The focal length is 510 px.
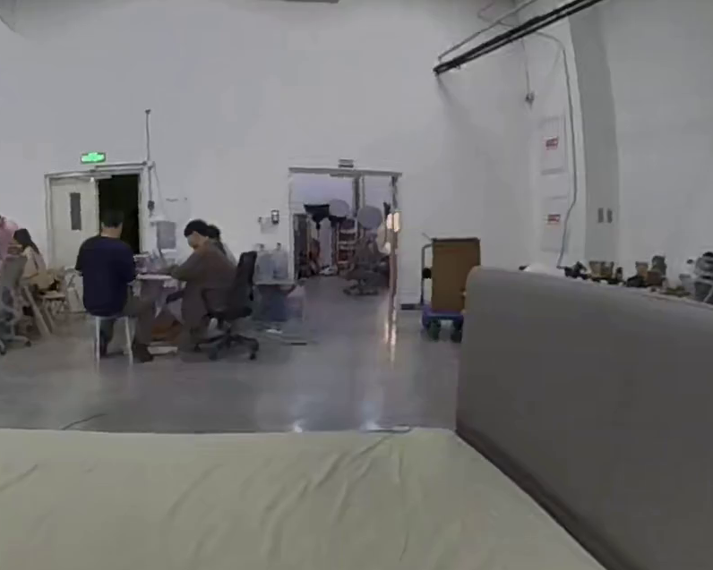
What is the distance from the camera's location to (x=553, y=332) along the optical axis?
3.834 feet

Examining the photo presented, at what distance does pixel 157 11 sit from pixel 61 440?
23.117 feet

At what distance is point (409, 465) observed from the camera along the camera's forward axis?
132.3 centimetres

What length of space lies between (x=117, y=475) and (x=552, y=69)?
8.349 m

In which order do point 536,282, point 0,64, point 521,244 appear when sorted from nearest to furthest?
point 536,282
point 0,64
point 521,244

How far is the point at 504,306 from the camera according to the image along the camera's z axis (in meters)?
1.379

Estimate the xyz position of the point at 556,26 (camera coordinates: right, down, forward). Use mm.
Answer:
(3386, -3911, 7190)

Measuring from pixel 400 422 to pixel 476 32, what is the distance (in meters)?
6.288

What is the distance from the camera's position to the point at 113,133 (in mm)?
6339

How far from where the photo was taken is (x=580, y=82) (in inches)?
275.55

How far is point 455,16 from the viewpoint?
7687mm

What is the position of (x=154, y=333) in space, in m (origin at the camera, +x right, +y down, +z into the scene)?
(-1.810, 0.429, 4.333)

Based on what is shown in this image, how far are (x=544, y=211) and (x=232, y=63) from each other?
204.07 inches

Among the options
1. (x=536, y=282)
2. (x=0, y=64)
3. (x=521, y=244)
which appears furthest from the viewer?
(x=521, y=244)

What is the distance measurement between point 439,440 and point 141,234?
240.39 inches

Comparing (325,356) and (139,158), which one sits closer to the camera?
(325,356)

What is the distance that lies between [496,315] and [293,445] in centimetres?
67.8

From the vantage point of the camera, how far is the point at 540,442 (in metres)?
1.175

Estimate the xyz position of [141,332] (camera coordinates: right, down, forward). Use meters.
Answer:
(-1.848, 0.403, 4.133)

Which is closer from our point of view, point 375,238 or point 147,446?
point 147,446

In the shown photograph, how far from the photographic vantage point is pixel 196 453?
1286mm

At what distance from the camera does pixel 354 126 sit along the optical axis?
736.1cm

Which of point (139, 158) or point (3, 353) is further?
point (139, 158)
